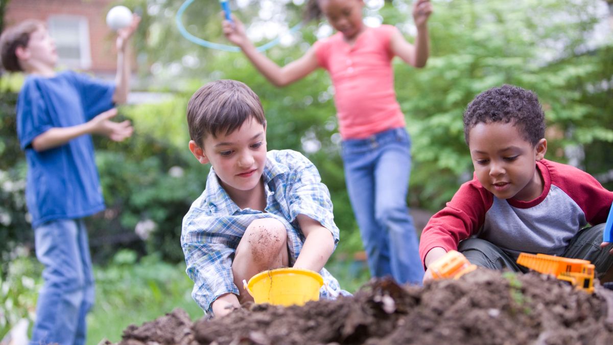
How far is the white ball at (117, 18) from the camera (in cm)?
409.4
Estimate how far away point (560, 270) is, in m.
1.61
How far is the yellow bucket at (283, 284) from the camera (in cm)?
187.7
